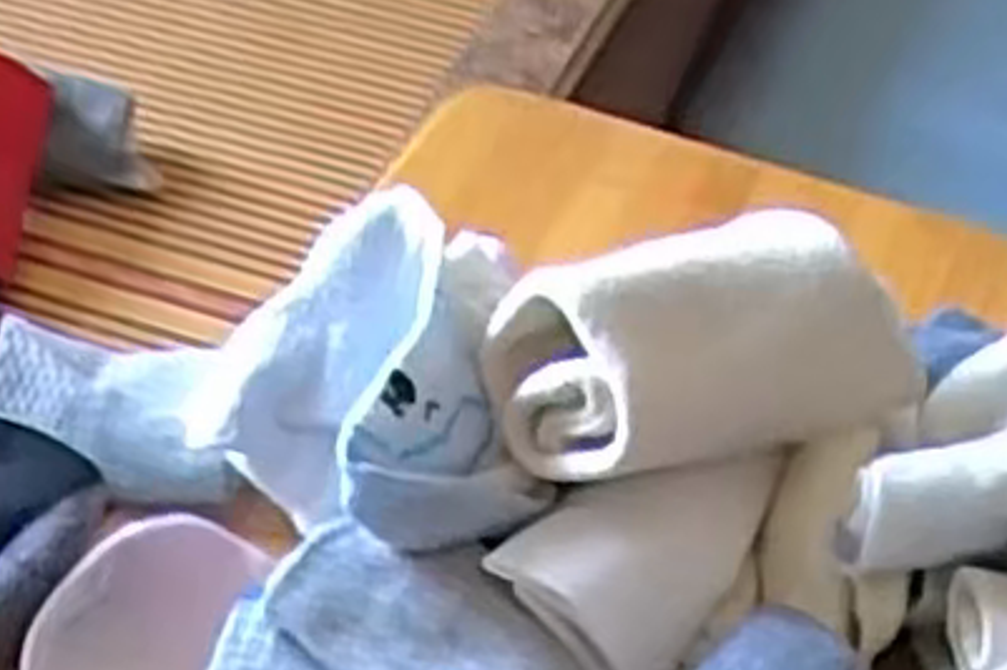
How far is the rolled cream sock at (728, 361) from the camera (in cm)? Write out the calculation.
Edges: (488, 394), (898, 307)
True size ≈ 11.1 cm
Size in pixels = √((898 - 488)² + (394 - 307)²) = 419 px
Focal length ≈ 1710 px
Distance from the camera = focal length × true size / size in pixels = 1710 × 11.1 / 419 = 45.3 cm
